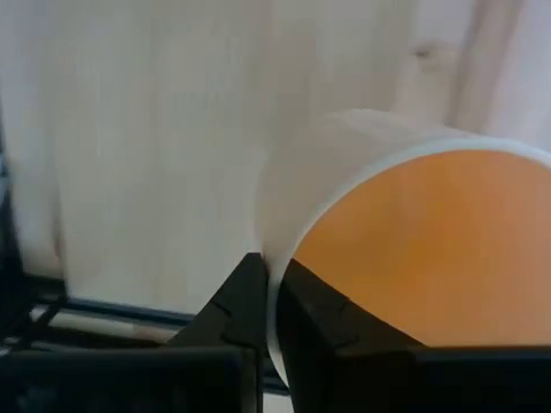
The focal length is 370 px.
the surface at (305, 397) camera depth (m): 0.076
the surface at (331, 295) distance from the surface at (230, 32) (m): 0.203
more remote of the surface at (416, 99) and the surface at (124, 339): surface at (124, 339)
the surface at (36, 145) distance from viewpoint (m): 0.263
